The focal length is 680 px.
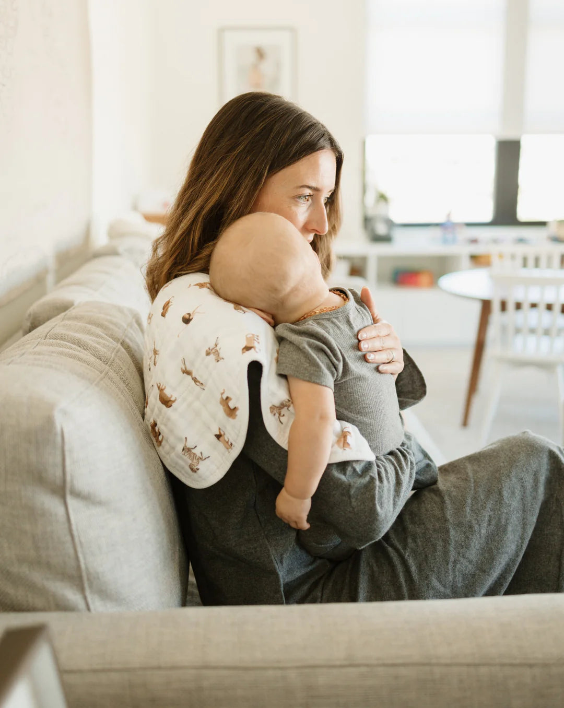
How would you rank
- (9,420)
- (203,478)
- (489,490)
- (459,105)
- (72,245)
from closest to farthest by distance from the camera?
(9,420) → (203,478) → (489,490) → (72,245) → (459,105)

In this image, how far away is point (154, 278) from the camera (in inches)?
48.8

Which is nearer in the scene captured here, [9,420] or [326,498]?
[9,420]

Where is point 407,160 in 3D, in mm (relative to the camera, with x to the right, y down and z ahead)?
(932, -1436, 5035)

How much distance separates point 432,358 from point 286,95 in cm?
210

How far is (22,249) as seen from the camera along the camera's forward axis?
1571mm

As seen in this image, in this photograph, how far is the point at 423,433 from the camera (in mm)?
1947

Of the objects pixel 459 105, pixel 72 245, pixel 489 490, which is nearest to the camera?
pixel 489 490

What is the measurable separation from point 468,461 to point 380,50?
4237mm

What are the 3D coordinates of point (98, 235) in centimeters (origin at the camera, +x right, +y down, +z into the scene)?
(-76, -49, 281)

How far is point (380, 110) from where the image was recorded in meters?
4.84

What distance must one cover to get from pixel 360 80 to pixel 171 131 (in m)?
1.38

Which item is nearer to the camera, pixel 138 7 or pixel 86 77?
pixel 86 77

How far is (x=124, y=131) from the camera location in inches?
142

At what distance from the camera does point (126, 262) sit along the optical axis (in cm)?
203

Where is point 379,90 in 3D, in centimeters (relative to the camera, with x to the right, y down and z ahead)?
(69, -187, 480)

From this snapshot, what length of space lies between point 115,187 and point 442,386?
2.13 meters

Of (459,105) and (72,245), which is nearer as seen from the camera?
(72,245)

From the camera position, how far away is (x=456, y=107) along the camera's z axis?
4832mm

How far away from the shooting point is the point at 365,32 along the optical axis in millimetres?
4660

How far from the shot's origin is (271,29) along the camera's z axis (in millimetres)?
4684

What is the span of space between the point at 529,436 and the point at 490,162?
169 inches

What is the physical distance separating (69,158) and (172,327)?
1.43m
